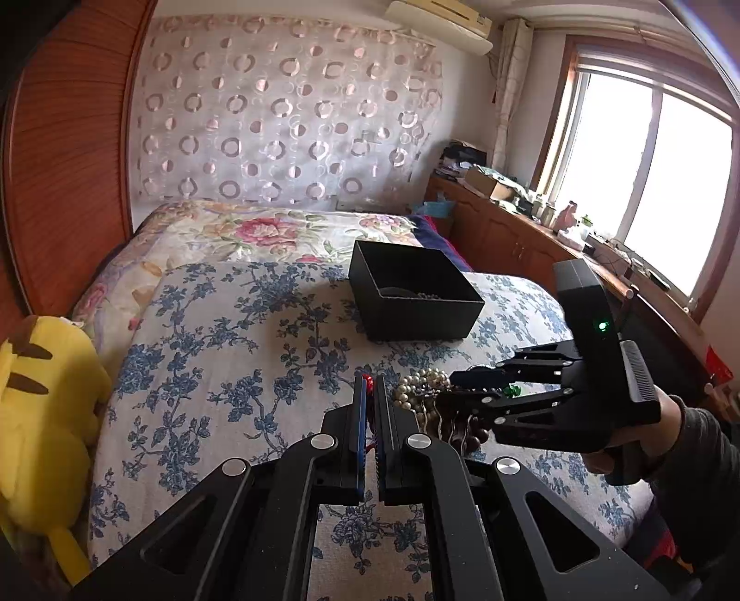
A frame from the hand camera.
Q: Find the wooden sideboard and give the pixel.
A: (518,241)
Q: How far does the point at (435,168) sit from the floral bedspread seen at (222,370), in feet? Use a full sentence.
A: In the real scene, the floral bedspread seen at (222,370) and the point at (435,168) are separated by 8.0 feet, point to point.
